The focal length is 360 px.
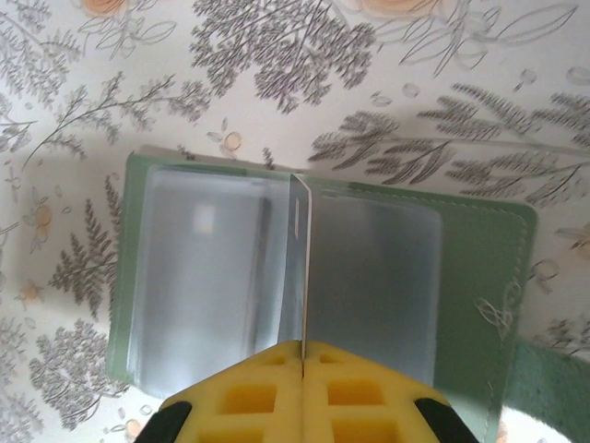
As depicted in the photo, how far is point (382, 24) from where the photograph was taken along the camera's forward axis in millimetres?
126

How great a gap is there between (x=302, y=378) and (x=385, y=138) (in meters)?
0.087

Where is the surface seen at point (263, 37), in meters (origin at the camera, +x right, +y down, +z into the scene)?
(-0.014, -0.074, 0.145)

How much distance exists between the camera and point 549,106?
10.7 cm

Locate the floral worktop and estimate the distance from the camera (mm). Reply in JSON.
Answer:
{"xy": [277, 55], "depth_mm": 142}

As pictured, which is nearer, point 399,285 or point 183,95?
point 399,285

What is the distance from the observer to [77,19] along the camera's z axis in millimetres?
186

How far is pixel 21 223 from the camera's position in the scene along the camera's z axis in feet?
0.667

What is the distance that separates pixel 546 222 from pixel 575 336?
0.034 m

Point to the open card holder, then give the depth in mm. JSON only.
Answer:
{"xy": [479, 277], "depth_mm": 112}

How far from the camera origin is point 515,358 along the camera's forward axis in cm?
10.9

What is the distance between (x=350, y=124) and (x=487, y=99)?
4.5 cm

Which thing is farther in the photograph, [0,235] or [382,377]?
[0,235]

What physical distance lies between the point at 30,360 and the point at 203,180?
0.154 m

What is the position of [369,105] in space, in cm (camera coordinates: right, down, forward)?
(2.6, -4.1, 12.8)

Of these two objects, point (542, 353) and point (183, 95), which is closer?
point (542, 353)

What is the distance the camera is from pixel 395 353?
0.393 feet

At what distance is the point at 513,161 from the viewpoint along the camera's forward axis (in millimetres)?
111

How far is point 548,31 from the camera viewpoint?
0.353 ft
